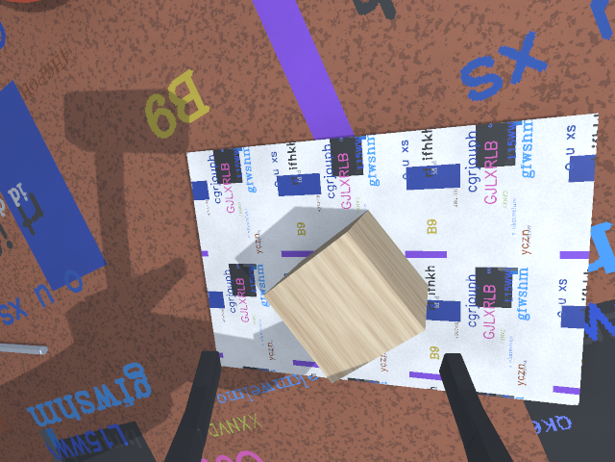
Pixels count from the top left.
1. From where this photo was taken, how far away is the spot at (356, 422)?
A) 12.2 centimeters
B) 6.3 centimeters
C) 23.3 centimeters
C
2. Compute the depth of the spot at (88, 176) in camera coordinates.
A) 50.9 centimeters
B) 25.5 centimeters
B
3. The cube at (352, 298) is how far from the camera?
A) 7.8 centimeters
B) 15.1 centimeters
B
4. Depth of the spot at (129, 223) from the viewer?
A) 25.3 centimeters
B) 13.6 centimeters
A
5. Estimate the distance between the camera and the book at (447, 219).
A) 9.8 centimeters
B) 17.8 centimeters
B
